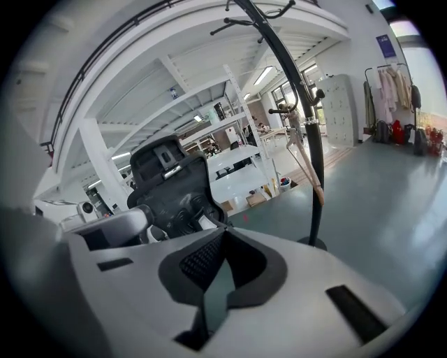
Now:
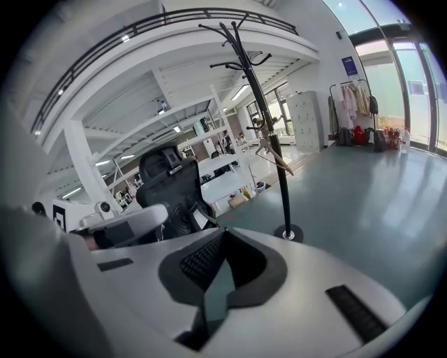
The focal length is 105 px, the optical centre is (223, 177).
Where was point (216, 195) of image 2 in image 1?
[235, 190]
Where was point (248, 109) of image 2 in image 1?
[274, 94]
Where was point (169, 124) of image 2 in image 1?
[183, 114]
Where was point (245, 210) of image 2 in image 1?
[264, 212]
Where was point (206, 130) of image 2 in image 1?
[221, 118]
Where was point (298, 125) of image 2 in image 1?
[330, 113]
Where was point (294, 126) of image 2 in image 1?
[325, 115]
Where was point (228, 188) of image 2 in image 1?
[248, 183]
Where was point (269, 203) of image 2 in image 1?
[292, 206]
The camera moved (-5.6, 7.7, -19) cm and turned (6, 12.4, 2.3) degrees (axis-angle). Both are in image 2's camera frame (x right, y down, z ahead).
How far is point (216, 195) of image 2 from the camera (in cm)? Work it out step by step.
Same point in image 1: (235, 190)
Lens distortion: small
Without the rotation = (235, 190) rotated by (-6, -12.4, -2.3) degrees = (213, 201)
Disparity in y = 201 - 195 = 6 px, too small to triangulate
Depth by eye ~ 154.3 cm
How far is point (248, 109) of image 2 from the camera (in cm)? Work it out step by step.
Same point in image 1: (274, 94)
Lens distortion: too large to triangulate
Depth by eye ~ 518.8 cm
